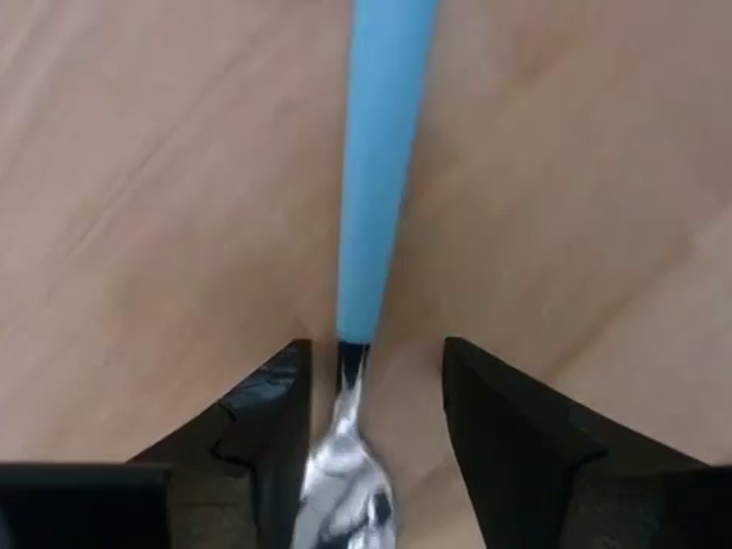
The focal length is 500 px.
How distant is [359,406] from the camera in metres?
0.10

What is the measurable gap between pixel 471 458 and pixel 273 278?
0.163ft

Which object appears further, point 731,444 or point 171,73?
point 731,444

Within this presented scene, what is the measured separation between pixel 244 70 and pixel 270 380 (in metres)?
0.06

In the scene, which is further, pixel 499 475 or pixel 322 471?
pixel 322 471

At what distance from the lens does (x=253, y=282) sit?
3.84 inches

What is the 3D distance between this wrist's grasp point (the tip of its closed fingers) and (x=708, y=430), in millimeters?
73

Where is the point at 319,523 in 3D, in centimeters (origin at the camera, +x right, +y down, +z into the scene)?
(-1.0, 5.5, 10.7)

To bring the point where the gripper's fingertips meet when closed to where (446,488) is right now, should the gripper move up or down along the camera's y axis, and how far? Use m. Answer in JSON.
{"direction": "down", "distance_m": 0.027}

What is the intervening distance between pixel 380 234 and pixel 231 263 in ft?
0.10

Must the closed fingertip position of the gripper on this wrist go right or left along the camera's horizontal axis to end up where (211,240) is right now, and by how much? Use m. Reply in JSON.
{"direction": "left", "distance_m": 0.032}

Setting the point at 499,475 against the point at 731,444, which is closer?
the point at 499,475

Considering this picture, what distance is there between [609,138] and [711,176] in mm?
21

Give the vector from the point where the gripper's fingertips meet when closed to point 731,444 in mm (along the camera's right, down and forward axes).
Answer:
(77, 16, 1)

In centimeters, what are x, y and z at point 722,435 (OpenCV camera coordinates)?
(7.5, 3.4, 11.0)

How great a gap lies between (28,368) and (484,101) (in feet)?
0.35

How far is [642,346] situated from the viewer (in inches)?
4.14

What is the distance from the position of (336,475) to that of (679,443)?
0.07 m

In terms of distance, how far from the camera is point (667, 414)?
10.9 centimetres

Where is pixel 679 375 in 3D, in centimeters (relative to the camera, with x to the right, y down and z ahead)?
(6.5, 2.1, 10.7)

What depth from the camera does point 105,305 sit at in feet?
0.32

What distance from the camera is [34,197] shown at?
91 mm

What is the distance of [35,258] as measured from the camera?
9.4cm

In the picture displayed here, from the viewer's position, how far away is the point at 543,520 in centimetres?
6.6

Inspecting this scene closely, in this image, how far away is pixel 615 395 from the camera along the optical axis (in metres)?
0.11
